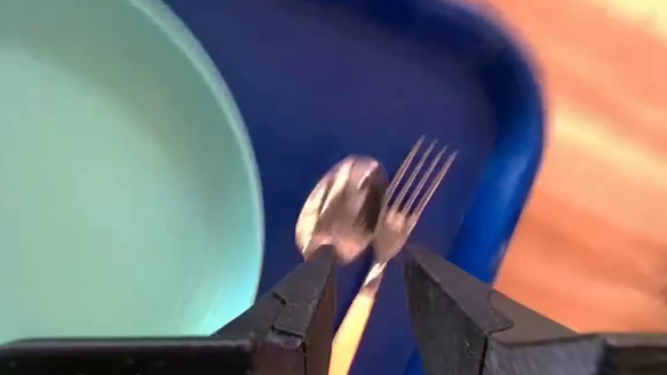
Input: What is the depth value of the fork at <406, 194> in cm?
Output: 21.3
Input: What is the depth value of the point at <128, 170> in cm?
Output: 19.1
Input: What is the depth value of the point at <486, 181> in cm?
Output: 21.2
Input: What is the depth value of the point at <441, 170> in cm?
Output: 21.4
Input: What is the depth value of the point at <633, 294> in cm?
Output: 24.0
